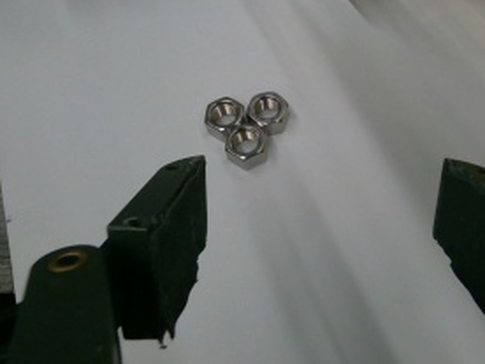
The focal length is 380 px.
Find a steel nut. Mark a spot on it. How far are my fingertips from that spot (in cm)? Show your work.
Where the fingertips would meet: at (314, 175), depth ≈ 11.2 cm
Steel nut: at (224, 113), depth ≈ 22.0 cm
Forward = object depth - fingertip depth = 22.0 - 11.2 = 10.8 cm
Right of the fingertips ≈ -4.3 cm
Down from the fingertips ≈ -2.9 cm
Distance = √(forward² + right² + down²) = √(10.8² + (-4.3)² + (-2.9)²) = 12.0 cm
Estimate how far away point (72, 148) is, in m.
0.223
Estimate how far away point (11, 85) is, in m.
0.248
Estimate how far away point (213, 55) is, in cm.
24.8
